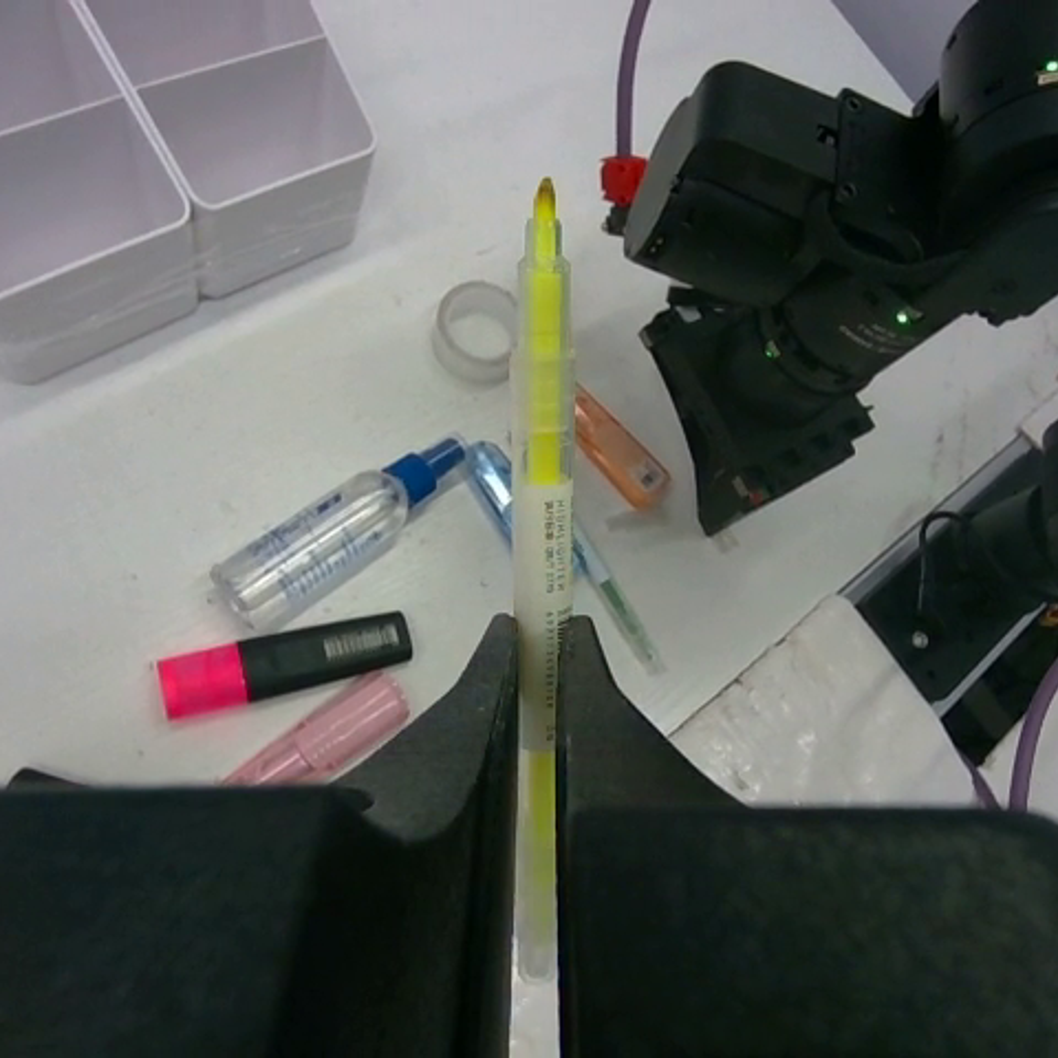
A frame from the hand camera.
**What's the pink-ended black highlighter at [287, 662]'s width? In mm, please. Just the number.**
26

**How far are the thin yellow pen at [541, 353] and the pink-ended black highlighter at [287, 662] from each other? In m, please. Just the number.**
0.280

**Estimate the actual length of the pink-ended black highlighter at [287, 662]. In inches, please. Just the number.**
4.0

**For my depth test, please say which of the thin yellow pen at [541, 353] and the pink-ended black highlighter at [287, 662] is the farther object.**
pink-ended black highlighter

